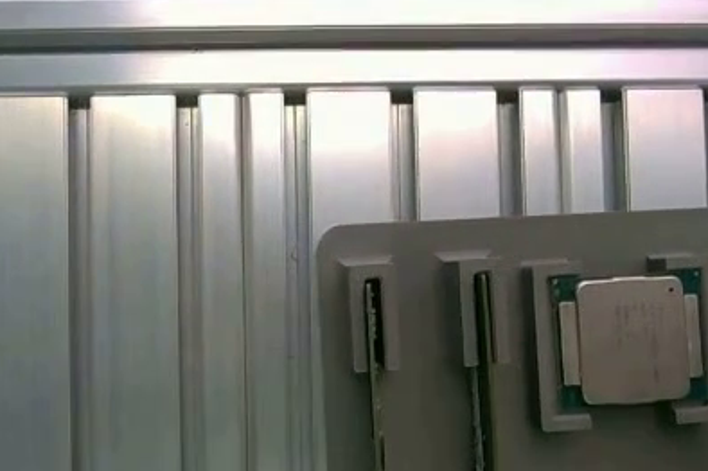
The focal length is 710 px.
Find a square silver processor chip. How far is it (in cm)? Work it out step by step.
Location: (629, 317)
Opposite edges: (629, 277), (637, 403)
Apparent size = √((637 - 629)² + (403 - 277)²) = 126 px
Physical size ≈ 4.3 cm
Distance from the camera = focal length × physical size / apparent size = 710 × 4.3 / 126 = 24.2 cm
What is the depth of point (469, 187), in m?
0.261
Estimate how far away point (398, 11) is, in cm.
26.4
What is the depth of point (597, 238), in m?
0.256
